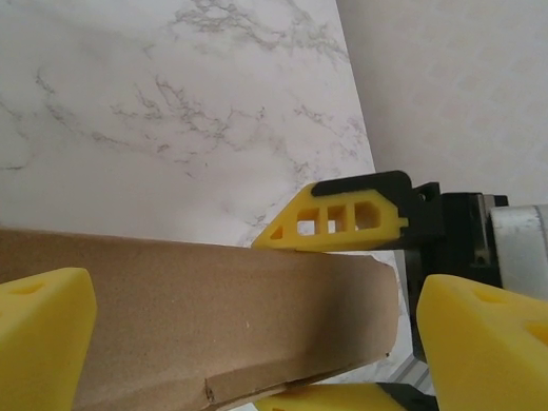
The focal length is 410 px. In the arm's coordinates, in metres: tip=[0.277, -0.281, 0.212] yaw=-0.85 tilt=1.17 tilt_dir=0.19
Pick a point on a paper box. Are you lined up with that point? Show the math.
Paper box: pixel (181, 325)
Spot straight below the gripper: (152, 301)
Offset right in the picture ≈ 0.011 m
Offset up in the picture ≈ -0.007 m
Picture right, in the arm's axes = (cos(yaw), sin(yaw)) = (cos(-0.85), sin(-0.85)) = (0.660, -0.751)
Picture up, in the arm's axes = (-sin(yaw), cos(yaw)) = (0.751, 0.660)
Move = offset right × picture right + offset up × picture up = 0.011 × (0.660, -0.751) + (-0.007) × (0.751, 0.660) = (0.002, -0.013) m
New position = tip + move = (0.277, -0.281) + (0.002, -0.013) = (0.279, -0.294) m
Distance to move = √(0.002² + (-0.013)²) = 0.013 m
Lined up (within 0.02 m)? 0.013 < 0.02, so yes
